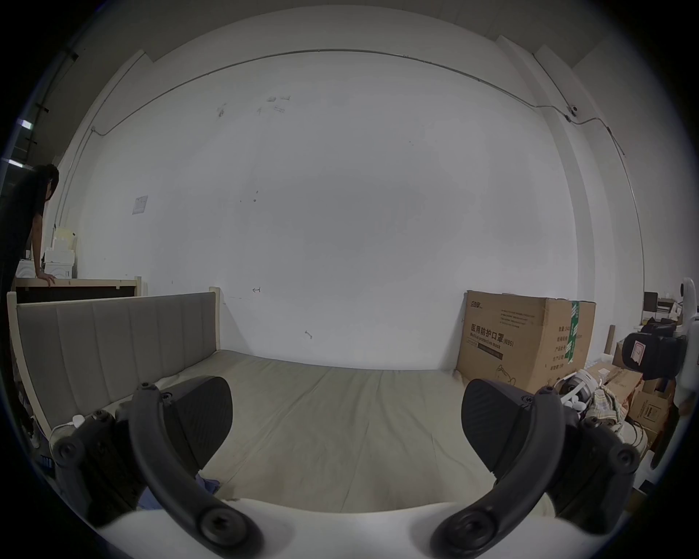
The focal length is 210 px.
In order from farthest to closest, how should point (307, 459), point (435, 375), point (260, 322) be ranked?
point (260, 322)
point (435, 375)
point (307, 459)

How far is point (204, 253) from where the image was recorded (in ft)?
3.72

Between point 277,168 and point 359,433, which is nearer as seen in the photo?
point 359,433

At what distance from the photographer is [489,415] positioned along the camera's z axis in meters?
0.06

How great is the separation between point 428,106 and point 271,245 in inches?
61.34

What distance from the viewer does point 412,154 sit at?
114.9 cm

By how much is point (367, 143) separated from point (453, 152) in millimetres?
610

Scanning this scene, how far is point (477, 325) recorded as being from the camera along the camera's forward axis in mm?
989

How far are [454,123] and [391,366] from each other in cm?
180.5

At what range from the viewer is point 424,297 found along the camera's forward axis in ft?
3.77

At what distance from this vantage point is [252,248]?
1142 mm

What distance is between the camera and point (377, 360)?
1.14 m

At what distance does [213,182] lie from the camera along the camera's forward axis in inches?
44.91

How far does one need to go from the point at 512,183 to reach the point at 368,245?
127.7 cm

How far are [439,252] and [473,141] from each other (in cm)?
97.3

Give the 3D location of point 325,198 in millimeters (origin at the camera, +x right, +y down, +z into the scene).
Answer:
(-142, -477, 1147)

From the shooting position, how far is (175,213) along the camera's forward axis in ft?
3.71

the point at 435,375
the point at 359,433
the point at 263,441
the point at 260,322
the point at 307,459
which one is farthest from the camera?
the point at 260,322

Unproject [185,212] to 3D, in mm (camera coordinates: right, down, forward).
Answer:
(-1186, -489, 1134)

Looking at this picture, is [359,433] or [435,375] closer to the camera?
[359,433]

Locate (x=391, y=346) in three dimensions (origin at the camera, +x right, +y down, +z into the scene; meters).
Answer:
(0.240, 0.383, 1.141)

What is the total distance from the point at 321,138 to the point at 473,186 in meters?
1.07

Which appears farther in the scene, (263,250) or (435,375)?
(263,250)
